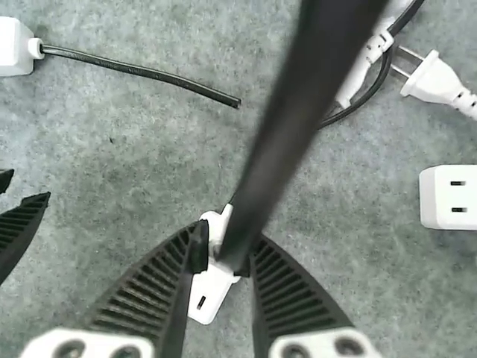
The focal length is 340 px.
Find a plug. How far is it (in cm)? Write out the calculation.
Position in the image: (448, 186)
Edges: (448, 165), (448, 229)
Size in pixels = 229 - 165 = 64 px
True size ≈ 2.9 cm
Distance = focal length · true size / size in pixels = 340 · 2.9 / 64 = 15.4 cm
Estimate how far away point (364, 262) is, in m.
0.170
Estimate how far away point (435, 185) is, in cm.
15.4
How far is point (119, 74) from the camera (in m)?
0.198
